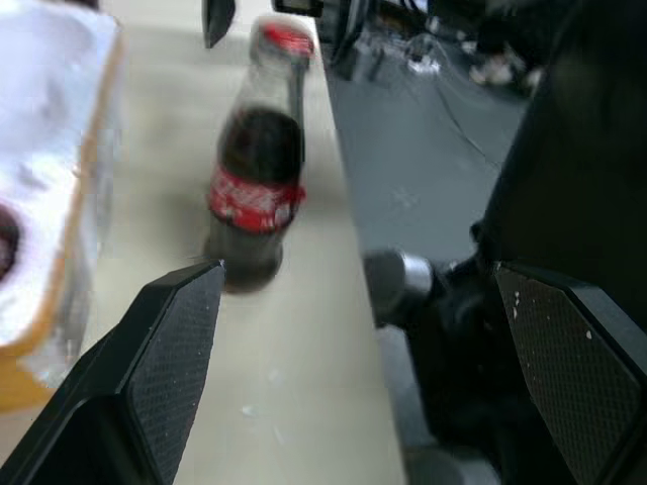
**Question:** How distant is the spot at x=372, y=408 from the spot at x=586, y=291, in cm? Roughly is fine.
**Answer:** about 21 cm

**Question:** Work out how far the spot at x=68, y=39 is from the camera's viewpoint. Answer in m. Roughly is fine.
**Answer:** about 0.26 m

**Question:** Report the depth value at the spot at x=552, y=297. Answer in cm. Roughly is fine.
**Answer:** about 8 cm

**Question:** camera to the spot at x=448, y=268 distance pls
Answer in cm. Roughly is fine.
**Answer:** about 48 cm

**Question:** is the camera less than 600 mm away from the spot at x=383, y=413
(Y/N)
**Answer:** Y

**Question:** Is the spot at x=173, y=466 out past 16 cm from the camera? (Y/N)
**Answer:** N

